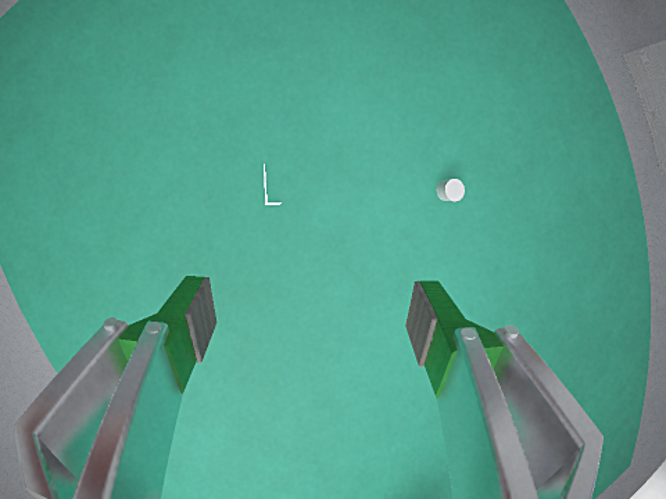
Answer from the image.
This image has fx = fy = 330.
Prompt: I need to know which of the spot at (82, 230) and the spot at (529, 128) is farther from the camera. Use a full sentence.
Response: When the spot at (82, 230) and the spot at (529, 128) are compared by camera distance, the farther is the spot at (529, 128).

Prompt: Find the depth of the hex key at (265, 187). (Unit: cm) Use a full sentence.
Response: The range from the camera to the hex key at (265, 187) is 30.5 cm.

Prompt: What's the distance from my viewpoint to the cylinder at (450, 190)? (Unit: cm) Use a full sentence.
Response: The cylinder at (450, 190) lies at roughly 31.2 cm from the camera.

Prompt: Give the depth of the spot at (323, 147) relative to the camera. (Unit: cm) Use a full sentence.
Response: The z-distance from the camera to the spot at (323, 147) is 31.0 cm.

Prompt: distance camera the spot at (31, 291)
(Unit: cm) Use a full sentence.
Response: The distance from the camera to the spot at (31, 291) is 28.3 cm.

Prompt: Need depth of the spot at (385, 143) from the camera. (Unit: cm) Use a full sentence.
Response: From where the picture was taken, the spot at (385, 143) is about 31.7 cm away.

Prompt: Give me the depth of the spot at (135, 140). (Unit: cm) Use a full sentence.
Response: From the lens, the spot at (135, 140) is about 28.2 cm away.

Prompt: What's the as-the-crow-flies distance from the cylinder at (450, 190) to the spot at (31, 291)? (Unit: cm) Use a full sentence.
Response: The Euclidean distance from the cylinder at (450, 190) to the spot at (31, 291) measures 49.5 cm.

